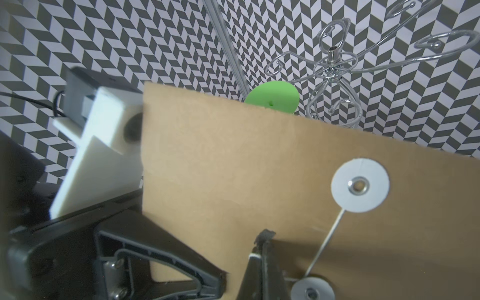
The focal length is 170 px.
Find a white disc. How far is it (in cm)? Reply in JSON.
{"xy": [360, 181], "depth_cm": 7.4}
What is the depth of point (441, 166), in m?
0.065
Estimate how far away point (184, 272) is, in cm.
9.9
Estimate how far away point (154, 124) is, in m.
0.092
